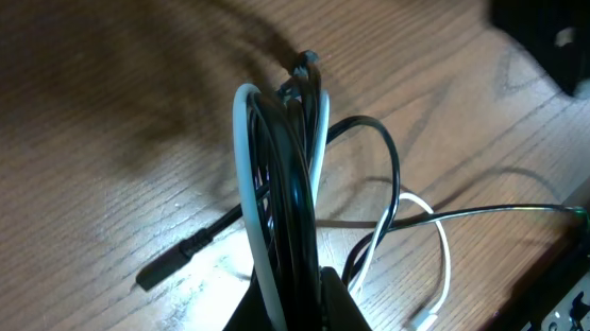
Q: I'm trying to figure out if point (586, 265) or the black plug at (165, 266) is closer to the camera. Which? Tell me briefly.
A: The black plug at (165, 266), it seems.
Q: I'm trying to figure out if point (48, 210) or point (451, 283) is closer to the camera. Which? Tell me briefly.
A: Point (48, 210), it seems.
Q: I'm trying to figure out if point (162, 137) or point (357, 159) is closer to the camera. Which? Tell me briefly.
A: Point (162, 137), it seems.
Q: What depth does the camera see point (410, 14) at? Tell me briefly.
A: 22.7 cm or so.
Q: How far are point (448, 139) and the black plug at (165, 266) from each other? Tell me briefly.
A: Best guess: 20.8 cm.
